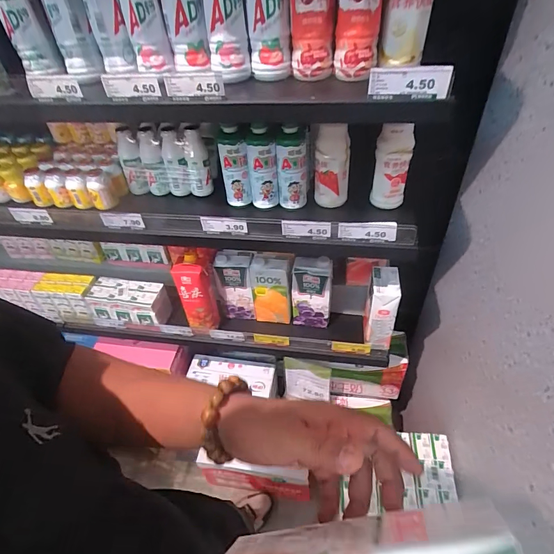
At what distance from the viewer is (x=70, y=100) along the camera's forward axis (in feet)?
1.850

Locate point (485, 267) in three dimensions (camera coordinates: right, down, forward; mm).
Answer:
(418, -20, 725)

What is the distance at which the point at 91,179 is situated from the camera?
0.736m

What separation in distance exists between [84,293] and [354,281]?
695mm

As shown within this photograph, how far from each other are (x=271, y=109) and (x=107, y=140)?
0.513 m

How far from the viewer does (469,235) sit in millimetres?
808

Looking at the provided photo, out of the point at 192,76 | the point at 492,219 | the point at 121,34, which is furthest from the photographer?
the point at 492,219

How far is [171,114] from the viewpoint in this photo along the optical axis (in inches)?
21.47

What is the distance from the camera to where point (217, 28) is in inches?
21.07

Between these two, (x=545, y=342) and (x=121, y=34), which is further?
(x=121, y=34)

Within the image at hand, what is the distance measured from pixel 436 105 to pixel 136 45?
468mm

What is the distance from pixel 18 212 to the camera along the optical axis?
0.735 metres

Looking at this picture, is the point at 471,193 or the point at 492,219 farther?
the point at 471,193

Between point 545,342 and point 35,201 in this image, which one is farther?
point 35,201

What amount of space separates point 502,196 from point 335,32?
0.413m

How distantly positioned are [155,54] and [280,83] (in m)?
0.203

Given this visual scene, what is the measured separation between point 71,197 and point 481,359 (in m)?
0.910

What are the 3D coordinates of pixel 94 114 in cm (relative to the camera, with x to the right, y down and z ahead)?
(-28.6, -25.6, 57.0)

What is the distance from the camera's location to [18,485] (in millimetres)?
279

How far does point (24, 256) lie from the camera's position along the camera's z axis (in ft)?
3.501

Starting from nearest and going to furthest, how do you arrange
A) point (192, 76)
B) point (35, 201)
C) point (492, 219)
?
1. point (192, 76)
2. point (492, 219)
3. point (35, 201)

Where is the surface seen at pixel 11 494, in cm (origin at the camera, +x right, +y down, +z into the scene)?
(-20.1, 16.5, 27.5)

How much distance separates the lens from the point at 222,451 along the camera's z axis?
12.83 inches
